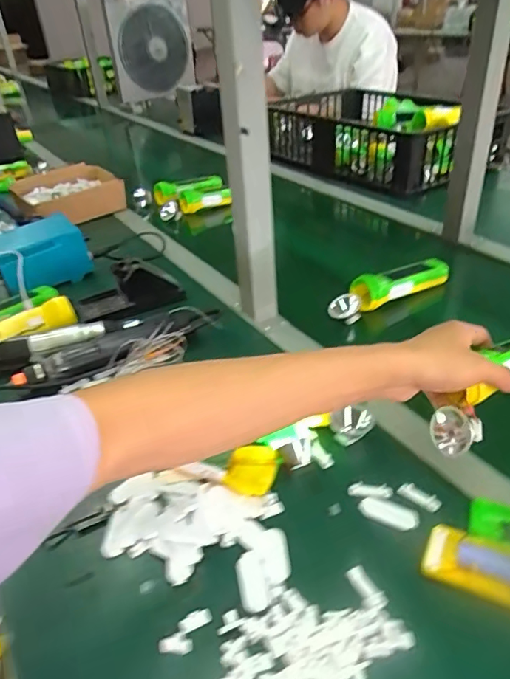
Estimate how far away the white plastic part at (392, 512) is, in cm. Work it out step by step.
Opposite edges: (359, 502), (418, 526)
Real size ≈ 5.7 cm
Size in pixels = sqrt((418 - 359)^2 + (526 - 502)^2) = 64 px
Focal length ≈ 510 px
Depth = focal length * real size / size in pixels = 510 * 5.7 / 64 = 45.4 cm
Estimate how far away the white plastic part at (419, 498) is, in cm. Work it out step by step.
Opposite edges: (400, 486), (440, 508)
Real size ≈ 4.2 cm
Size in pixels = sqrt((440 - 400)^2 + (508 - 486)^2) = 46 px
Depth = focal length * real size / size in pixels = 510 * 4.2 / 46 = 46.6 cm
